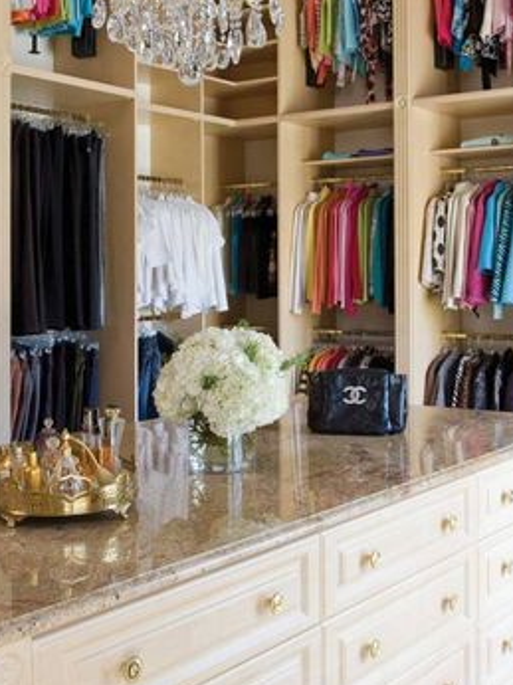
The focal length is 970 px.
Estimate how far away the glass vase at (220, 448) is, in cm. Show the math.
Endpoints: (189, 444), (254, 444)
True size ~ 14.6 cm
Apparent size = 254 - 189 = 65 px
Distance = focal length * true size / apparent size = 970 * 14.6 / 65 = 217.9 cm
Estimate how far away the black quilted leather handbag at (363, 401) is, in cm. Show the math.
Endpoints: (307, 401), (407, 401)
True size ~ 27.2 cm
Apparent size = 407 - 307 = 100 px
Distance = focal length * true size / apparent size = 970 * 27.2 / 100 = 263.8 cm
